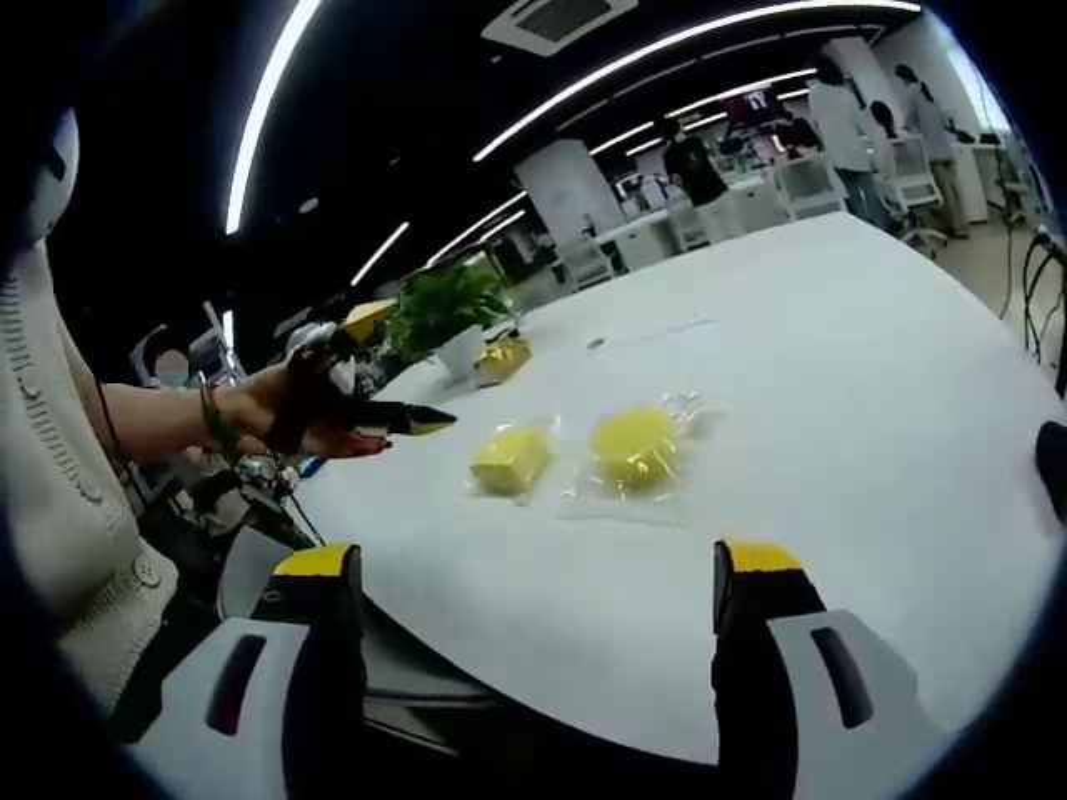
Q1. Edge to edge, how wide is the round yellow silicone block near 636,450? (Unit: inches)
A1. 3.1 inches.

